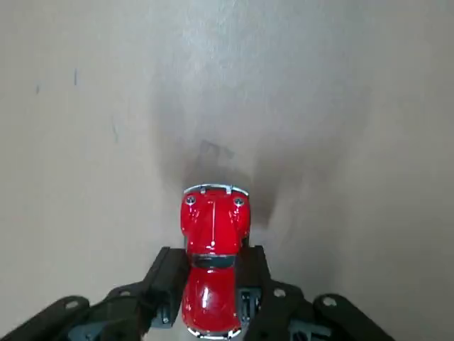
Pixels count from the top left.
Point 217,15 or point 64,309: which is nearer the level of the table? point 217,15
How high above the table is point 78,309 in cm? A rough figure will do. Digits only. 11
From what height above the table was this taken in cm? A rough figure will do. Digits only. 19
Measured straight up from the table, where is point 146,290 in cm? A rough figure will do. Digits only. 10
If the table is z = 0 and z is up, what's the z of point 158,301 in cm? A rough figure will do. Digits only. 9
